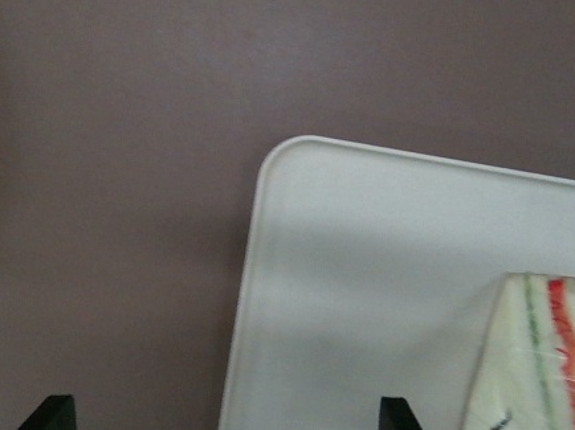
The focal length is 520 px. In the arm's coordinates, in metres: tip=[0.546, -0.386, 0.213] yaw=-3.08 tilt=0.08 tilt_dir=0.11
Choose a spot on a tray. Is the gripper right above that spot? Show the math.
Tray: at (372, 286)
Where the gripper would land: (274, 261)
Error right in the picture ≈ 0.070 m
Error up in the picture ≈ -0.017 m
Picture right, in the arm's axes = (cos(yaw), sin(yaw)) = (cos(-3.08), sin(-3.08)) = (-0.998, -0.062)
Picture up, in the arm's axes = (-sin(yaw), cos(yaw)) = (0.062, -0.998)
Move = error right × picture right + error up × picture up = 0.070 × (-0.998, -0.062) + (-0.017) × (0.062, -0.998) = (-0.071, 0.013) m
Goal = tip + move = (0.546, -0.386) + (-0.071, 0.013) = (0.475, -0.373) m
Distance to move = √((-0.071)² + 0.013²) = 0.072 m
Lined up (within 0.02 m)? 0.072 ≥ 0.02, so no
